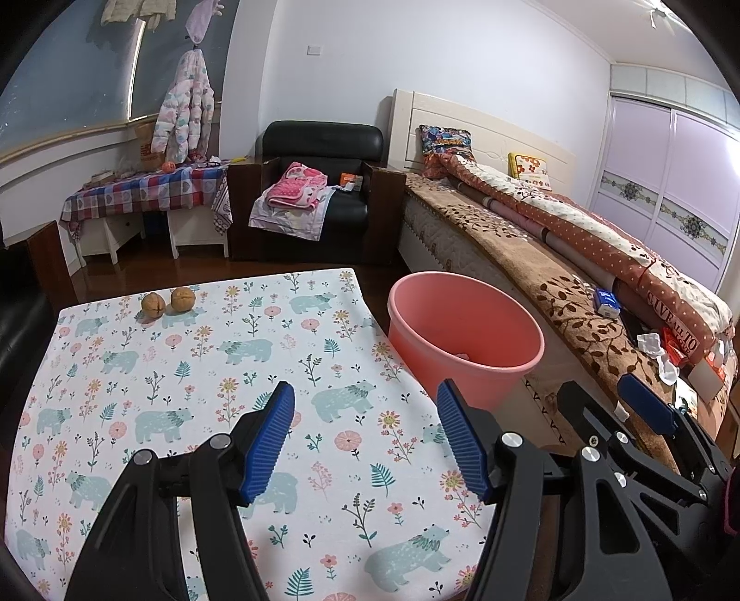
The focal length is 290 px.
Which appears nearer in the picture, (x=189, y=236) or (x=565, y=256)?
(x=565, y=256)

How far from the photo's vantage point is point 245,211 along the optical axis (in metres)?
1.295

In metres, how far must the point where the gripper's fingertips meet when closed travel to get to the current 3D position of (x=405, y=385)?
0.163

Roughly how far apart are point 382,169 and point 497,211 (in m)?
0.606

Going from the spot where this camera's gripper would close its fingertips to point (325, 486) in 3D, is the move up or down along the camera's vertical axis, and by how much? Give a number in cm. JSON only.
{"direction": "down", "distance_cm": 10.1}

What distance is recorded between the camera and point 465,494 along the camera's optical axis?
191 mm

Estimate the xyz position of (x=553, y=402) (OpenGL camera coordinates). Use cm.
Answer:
(38.3, -18.4, -47.6)

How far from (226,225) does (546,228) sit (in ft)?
4.727

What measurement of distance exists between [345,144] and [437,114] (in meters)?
0.698

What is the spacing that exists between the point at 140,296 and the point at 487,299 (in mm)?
550

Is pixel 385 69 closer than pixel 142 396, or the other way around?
pixel 142 396

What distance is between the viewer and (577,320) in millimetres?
454

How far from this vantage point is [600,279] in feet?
1.877

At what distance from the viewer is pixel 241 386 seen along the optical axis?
0.264 metres

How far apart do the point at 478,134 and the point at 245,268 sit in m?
1.847

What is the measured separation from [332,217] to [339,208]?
5.7 centimetres

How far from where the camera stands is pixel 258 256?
1454mm

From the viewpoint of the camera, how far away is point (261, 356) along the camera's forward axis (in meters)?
0.301

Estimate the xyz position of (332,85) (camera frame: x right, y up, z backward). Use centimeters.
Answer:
(-24.2, 158.6, -151.1)

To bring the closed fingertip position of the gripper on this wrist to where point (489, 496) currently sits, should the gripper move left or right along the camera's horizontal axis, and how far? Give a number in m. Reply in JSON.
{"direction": "right", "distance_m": 0.033}

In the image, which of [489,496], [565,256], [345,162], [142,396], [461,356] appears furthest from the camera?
[345,162]

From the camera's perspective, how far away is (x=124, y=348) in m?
0.261

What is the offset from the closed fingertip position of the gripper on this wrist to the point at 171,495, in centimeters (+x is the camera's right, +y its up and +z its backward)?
(-5.5, -1.7, 7.6)

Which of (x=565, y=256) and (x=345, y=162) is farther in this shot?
(x=345, y=162)

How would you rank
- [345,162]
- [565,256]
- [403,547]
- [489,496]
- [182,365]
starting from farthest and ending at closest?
[345,162] → [565,256] → [182,365] → [403,547] → [489,496]

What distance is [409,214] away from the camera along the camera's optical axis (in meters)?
1.370

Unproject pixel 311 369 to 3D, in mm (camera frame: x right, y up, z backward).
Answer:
(-60, -60, -299)
